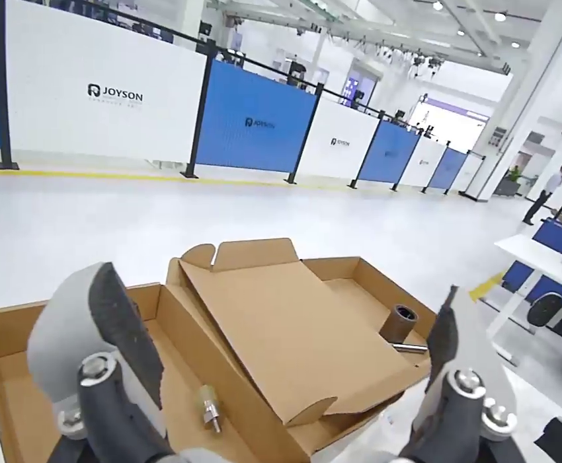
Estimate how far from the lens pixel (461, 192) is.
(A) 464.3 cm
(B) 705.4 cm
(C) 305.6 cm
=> B
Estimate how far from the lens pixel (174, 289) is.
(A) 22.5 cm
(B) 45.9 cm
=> B
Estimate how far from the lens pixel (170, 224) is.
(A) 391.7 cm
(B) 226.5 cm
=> B
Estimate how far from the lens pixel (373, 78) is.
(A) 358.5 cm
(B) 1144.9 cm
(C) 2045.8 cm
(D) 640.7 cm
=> D
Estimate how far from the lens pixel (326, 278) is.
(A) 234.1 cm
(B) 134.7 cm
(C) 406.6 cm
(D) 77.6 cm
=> D
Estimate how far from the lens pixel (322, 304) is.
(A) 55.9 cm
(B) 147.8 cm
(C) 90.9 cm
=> A
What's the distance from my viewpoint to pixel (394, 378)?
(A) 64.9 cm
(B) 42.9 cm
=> B
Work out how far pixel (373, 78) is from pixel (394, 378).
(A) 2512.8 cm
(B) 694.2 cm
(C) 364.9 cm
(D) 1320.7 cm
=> B
